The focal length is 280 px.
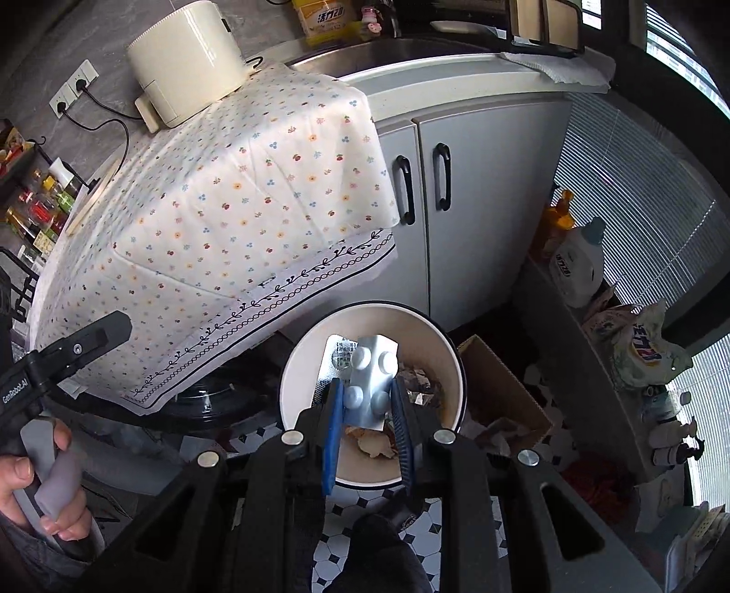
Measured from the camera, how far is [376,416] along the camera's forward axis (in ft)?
0.37

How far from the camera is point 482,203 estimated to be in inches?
17.45

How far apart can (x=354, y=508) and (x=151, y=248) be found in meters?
1.00

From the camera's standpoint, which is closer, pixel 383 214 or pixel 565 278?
pixel 383 214

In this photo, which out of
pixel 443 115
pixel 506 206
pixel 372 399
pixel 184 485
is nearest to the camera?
pixel 184 485

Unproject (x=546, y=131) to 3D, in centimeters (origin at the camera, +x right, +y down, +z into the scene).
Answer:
(31.2, -31.1, 32.9)

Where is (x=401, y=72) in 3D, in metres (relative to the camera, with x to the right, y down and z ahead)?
(0.046, -0.299, 0.251)

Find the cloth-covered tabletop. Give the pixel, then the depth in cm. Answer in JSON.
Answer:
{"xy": [219, 205], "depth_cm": 25.0}

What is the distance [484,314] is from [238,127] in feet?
3.05

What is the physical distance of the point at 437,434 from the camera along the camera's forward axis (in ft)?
0.26

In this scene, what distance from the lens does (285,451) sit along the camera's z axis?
0.07 meters

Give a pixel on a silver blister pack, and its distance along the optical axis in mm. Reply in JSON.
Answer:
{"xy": [372, 379], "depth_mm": 116}

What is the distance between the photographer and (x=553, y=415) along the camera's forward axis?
819 mm

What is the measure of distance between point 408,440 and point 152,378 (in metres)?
0.54

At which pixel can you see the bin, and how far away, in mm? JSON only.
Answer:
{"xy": [292, 365], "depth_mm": 379}

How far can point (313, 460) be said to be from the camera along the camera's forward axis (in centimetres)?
7.4

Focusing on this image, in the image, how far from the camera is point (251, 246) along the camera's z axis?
309 millimetres

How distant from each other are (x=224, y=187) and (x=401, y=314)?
0.27 meters

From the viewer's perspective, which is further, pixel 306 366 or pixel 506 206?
pixel 506 206

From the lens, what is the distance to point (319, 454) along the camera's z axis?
76 millimetres
